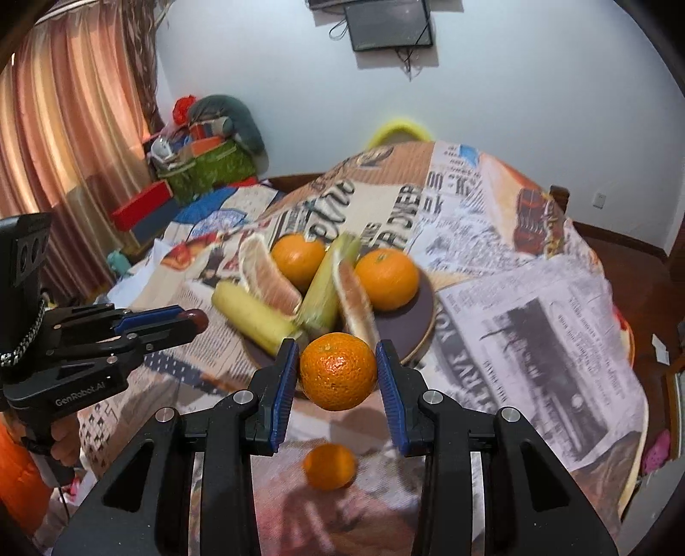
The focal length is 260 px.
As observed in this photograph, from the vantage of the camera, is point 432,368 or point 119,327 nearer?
point 119,327

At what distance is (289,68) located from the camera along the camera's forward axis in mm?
1115

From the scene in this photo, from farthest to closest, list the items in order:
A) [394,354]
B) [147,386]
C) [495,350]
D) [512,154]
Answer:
1. [512,154]
2. [147,386]
3. [495,350]
4. [394,354]

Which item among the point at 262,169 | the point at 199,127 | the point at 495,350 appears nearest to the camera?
the point at 495,350

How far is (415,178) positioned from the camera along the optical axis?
458mm

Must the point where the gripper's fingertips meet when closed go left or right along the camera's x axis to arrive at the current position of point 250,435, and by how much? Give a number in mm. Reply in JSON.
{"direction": "left", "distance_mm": 26}

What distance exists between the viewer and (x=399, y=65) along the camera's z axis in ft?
3.111

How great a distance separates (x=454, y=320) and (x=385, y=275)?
79 mm

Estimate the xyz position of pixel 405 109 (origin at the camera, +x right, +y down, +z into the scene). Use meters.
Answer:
(0.364, -0.899, 1.115)

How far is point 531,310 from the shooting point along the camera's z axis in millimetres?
219

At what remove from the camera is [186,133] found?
1.360 meters

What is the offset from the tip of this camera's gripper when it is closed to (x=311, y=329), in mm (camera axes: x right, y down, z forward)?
(-20, 2, 92)

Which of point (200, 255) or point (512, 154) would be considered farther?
point (512, 154)

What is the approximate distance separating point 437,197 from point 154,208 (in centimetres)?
107.7

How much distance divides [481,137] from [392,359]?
1.434 metres

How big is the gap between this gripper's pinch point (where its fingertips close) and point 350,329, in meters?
0.064

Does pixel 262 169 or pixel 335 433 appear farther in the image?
pixel 262 169

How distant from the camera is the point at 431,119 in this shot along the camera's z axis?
1105mm

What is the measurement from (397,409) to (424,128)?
1.443 meters

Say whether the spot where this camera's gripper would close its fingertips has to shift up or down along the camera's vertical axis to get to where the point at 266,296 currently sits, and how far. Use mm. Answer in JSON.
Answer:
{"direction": "up", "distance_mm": 24}

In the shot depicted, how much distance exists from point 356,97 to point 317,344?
4.785 ft

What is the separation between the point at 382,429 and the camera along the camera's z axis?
0.169 meters

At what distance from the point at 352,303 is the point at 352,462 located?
0.120 meters

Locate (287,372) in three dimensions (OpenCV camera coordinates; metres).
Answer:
(-0.018, 0.034, 0.096)

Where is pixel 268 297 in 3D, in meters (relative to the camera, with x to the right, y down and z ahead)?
(-0.064, 0.013, 0.254)

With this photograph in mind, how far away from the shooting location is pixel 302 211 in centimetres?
43.4

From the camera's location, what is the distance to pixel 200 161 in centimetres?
126.4
